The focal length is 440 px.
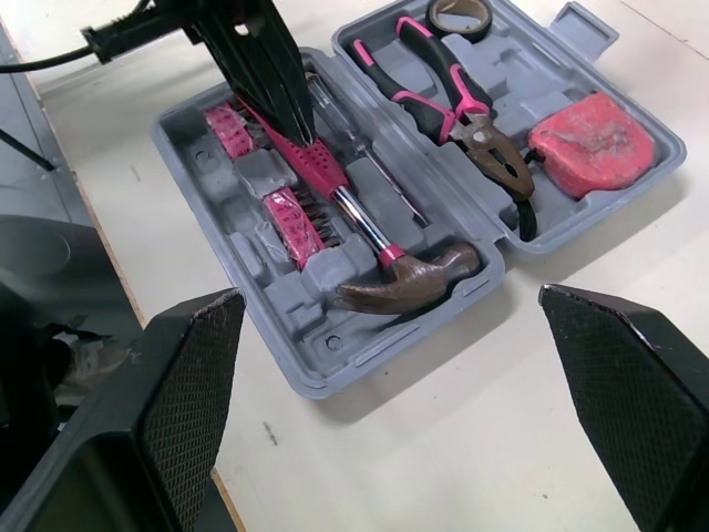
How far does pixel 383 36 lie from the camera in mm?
290

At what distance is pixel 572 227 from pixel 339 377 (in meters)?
0.133

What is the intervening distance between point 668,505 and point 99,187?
1.146ft

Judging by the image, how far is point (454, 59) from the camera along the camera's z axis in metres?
0.265

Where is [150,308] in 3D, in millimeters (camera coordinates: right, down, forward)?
(-128, 25, 271)

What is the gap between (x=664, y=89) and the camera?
11.00 inches

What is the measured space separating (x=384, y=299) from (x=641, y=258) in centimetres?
13.7

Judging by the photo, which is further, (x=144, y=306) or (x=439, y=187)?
(x=144, y=306)

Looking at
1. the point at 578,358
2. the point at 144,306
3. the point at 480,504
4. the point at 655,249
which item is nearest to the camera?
the point at 578,358

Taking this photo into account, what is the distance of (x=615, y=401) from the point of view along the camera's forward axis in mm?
75

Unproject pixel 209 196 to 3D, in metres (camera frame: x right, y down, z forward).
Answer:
(-0.083, -0.041, 0.249)

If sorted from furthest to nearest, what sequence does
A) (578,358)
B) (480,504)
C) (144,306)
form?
(144,306) → (480,504) → (578,358)

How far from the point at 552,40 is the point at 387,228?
0.549 ft

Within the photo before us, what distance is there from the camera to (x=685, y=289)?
0.212 meters

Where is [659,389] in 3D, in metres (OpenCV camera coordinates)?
(0.045, 0.018, 0.064)

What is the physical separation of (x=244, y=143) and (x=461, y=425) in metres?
0.187

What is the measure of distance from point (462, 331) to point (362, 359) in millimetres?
56

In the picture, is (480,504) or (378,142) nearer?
(480,504)

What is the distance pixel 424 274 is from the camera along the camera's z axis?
0.205m

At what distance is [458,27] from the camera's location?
28.6 centimetres

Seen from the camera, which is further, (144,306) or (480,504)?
(144,306)

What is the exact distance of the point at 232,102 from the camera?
26.3 centimetres

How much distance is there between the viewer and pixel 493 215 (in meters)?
0.215
